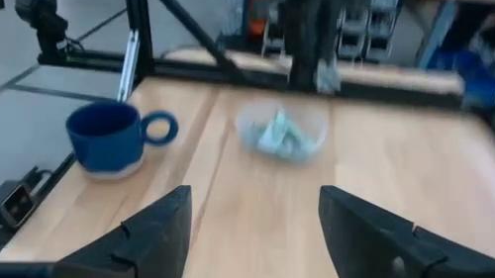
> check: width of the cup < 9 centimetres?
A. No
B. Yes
A
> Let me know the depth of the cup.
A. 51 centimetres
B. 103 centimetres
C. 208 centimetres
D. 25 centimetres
A
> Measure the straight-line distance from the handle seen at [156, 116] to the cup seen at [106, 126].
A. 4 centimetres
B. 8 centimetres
B
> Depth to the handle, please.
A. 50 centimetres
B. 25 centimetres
A
